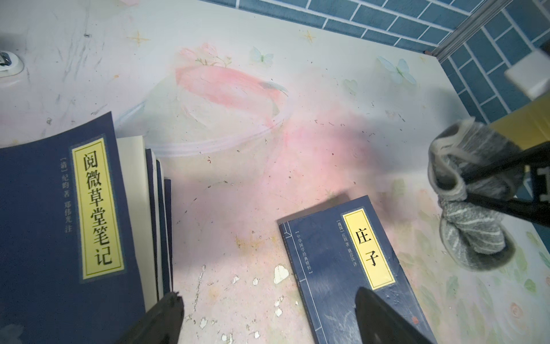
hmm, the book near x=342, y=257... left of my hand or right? right
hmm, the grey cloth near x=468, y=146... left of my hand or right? right
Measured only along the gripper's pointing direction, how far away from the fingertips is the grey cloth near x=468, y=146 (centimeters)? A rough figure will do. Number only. 11
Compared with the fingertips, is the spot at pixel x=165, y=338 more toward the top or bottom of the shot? bottom
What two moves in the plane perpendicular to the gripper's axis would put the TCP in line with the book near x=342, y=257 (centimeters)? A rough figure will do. 9 right / 10 down
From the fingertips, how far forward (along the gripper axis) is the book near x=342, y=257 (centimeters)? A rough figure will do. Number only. 11
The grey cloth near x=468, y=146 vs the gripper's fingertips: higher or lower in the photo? higher
